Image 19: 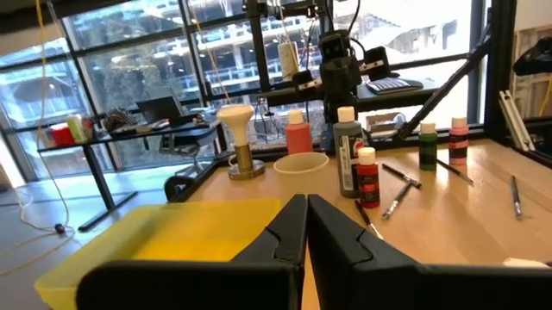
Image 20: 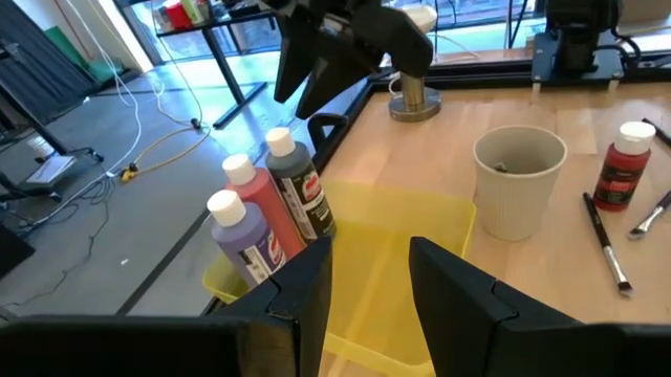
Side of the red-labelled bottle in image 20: right.
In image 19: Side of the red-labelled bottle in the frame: right.
